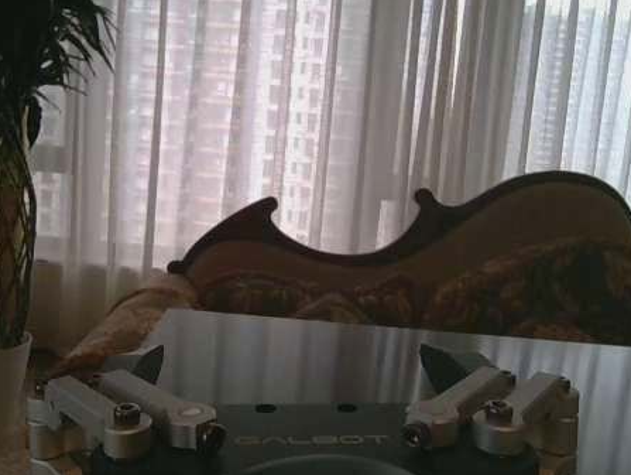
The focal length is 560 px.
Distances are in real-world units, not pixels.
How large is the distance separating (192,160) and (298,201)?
20.28 inches

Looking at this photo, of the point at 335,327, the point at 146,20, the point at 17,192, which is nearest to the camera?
the point at 335,327

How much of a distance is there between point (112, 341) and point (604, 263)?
148.5cm

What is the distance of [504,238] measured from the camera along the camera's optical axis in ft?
6.521

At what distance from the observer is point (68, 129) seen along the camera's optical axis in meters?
2.424

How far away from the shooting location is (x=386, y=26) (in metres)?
2.502

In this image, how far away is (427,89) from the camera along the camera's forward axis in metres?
2.563

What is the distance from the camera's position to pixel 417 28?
8.262 feet

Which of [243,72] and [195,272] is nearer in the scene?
[195,272]

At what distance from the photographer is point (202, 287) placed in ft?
5.756

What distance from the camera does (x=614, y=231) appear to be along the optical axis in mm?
2026

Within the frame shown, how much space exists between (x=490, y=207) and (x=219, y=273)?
0.984 meters

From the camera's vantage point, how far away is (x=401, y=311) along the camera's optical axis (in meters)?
1.811

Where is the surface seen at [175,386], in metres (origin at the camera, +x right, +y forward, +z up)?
(-0.128, 0.500, -0.136)

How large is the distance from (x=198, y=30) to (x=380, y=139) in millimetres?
948

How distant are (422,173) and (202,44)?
1154mm

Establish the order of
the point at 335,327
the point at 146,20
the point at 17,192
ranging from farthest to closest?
1. the point at 146,20
2. the point at 17,192
3. the point at 335,327

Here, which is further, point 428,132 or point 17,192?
point 428,132

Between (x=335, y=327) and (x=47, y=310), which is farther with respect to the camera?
(x=47, y=310)

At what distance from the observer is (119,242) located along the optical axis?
8.143 feet

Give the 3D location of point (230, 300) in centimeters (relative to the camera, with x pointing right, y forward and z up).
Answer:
(-26.4, 170.1, -19.3)

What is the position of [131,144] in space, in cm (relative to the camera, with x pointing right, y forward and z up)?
(-83.0, 243.7, 41.8)

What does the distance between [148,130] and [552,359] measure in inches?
83.12
